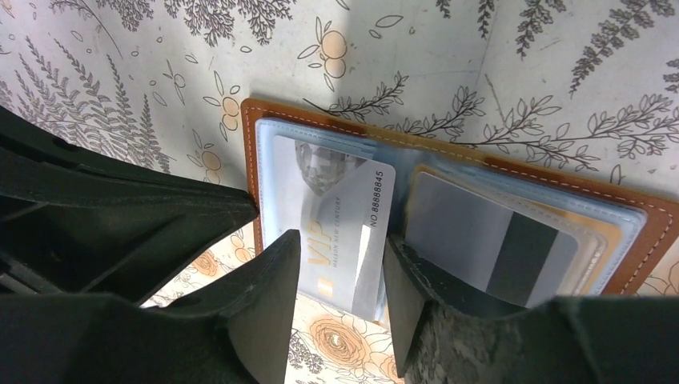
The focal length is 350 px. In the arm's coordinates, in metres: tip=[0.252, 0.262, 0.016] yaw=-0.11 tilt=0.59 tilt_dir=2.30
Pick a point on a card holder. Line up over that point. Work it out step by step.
Card holder: pixel (637, 212)
Spot straight below the gripper: (344, 234)
Offset right in the picture ≈ 0.096 m
Offset up in the picture ≈ 0.031 m
Picture right, in the arm's axes = (cos(yaw), sin(yaw)) = (cos(-0.11), sin(-0.11)) = (0.994, -0.110)
Picture up, in the arm's axes = (-sin(yaw), cos(yaw)) = (0.110, 0.994)
Move = offset right × picture right + offset up × picture up = 0.096 × (0.994, -0.110) + 0.031 × (0.110, 0.994) = (0.099, 0.020) m
Goal = tip + move = (0.252, 0.262) + (0.099, 0.020) = (0.351, 0.282) m
Distance to move = √(0.099² + 0.020²) = 0.101 m
Lined up before moving (within 0.02 m)? 0.101 ≥ 0.02, so no
